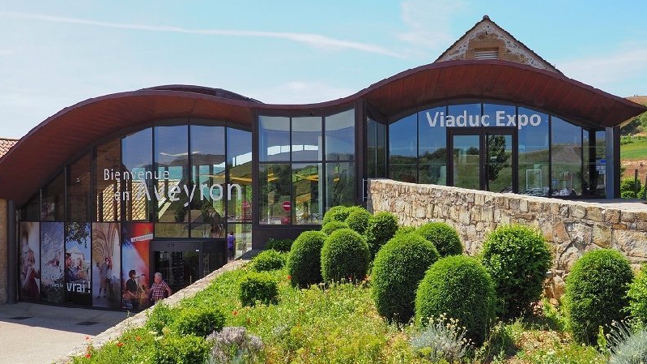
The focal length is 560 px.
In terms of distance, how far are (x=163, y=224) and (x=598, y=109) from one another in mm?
15648

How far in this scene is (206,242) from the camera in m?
20.4

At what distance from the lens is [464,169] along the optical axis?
1899 centimetres

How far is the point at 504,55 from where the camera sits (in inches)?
1136

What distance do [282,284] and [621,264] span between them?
711cm

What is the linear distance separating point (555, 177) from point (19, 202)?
20893 millimetres

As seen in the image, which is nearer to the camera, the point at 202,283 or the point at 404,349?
the point at 404,349

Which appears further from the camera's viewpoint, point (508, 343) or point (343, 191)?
point (343, 191)

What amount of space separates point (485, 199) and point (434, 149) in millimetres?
10204

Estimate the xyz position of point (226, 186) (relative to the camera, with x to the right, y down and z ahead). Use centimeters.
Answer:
(-355, 15, 2053)

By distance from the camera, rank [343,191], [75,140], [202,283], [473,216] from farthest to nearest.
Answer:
1. [75,140]
2. [343,191]
3. [202,283]
4. [473,216]

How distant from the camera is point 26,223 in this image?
918 inches

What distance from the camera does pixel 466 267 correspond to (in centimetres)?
642

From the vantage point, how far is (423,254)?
7.63m

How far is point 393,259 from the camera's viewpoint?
7.65 meters

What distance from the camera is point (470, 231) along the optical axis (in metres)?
9.60

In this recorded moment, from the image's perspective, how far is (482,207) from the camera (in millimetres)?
9223

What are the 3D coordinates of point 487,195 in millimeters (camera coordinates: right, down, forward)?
(2627, 221, 9039)

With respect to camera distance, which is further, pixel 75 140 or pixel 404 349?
pixel 75 140

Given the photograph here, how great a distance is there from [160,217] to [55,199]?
16.9 ft

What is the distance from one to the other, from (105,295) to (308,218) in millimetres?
9567

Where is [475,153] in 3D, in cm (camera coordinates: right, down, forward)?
(511, -95, 1901)

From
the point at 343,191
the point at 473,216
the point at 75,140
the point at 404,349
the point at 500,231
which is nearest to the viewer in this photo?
the point at 404,349
